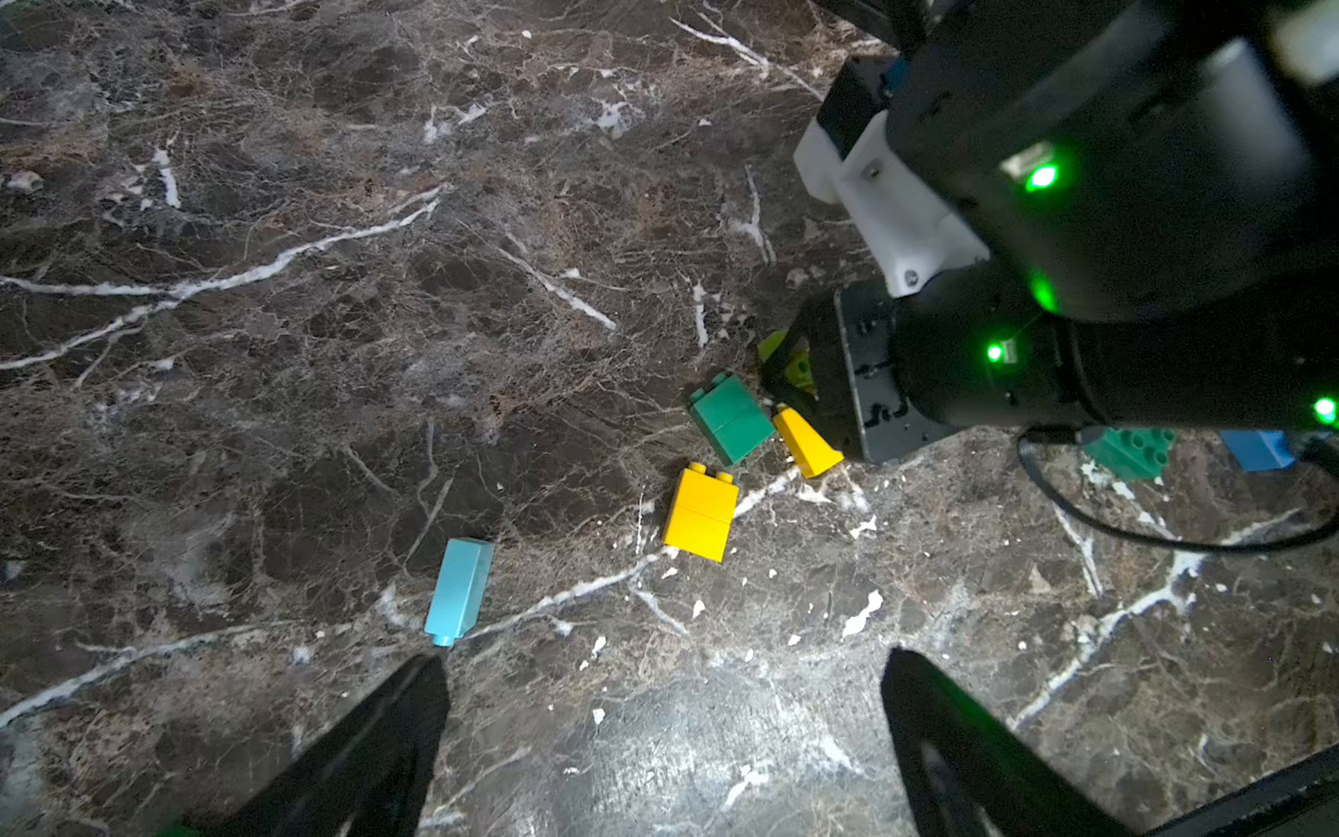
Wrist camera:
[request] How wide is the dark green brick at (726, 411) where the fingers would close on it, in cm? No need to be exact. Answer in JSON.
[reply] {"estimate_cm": 4}
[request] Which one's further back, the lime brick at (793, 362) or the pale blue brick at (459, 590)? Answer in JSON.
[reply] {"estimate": "lime brick"}
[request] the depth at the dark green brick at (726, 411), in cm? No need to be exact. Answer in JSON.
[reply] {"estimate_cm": 26}
